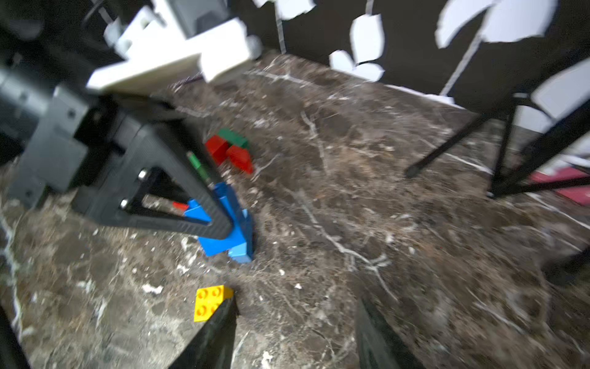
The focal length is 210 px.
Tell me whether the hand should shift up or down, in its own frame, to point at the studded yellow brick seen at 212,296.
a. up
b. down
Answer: b
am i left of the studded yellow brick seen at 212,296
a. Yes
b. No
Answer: b
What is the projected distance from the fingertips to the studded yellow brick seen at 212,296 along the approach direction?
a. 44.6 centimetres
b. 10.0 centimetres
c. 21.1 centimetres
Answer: b
